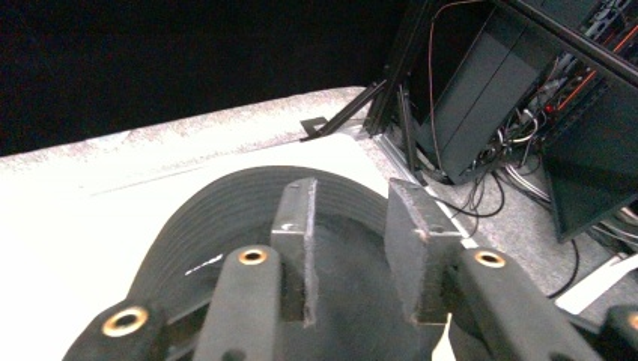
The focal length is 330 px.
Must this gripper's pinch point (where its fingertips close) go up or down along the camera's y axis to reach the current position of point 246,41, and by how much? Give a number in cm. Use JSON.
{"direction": "up", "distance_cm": 46.8}

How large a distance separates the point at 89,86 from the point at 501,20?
1.26m

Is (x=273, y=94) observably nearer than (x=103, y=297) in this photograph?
No

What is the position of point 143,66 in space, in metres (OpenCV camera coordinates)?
(-0.529, -0.343, 0.984)

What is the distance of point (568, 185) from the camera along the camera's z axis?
1325mm

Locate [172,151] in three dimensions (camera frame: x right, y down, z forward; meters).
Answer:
(-0.528, -0.105, 1.179)

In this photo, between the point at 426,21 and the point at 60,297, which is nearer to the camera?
the point at 60,297

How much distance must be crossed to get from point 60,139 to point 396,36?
1.22m

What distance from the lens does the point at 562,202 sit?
1.32 m

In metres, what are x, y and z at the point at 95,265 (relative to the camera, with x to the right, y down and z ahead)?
(-0.255, 0.098, 0.372)

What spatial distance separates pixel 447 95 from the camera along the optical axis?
1.26 metres

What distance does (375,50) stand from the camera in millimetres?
1375

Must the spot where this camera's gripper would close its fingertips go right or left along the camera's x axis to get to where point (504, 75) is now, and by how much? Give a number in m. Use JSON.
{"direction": "right", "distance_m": 0.601}

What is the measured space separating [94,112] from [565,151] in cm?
183.3

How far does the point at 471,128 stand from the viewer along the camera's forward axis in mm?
1227

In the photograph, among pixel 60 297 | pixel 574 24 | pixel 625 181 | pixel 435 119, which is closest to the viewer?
pixel 60 297

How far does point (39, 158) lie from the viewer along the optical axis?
3.470 ft

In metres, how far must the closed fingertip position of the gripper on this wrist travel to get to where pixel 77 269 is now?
0.39

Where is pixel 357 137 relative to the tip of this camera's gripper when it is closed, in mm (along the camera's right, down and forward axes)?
(176, -209, 1443)

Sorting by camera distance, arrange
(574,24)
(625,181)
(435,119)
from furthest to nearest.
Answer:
(435,119) > (625,181) > (574,24)

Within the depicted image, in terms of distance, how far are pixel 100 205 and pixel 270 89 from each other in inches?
37.77

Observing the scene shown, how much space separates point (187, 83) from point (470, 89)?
3.260 ft

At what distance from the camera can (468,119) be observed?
4.020 ft

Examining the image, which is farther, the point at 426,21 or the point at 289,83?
the point at 289,83

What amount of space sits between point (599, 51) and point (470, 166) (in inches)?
22.57

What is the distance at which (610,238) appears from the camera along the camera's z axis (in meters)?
1.44

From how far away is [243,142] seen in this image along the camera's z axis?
50.16 inches
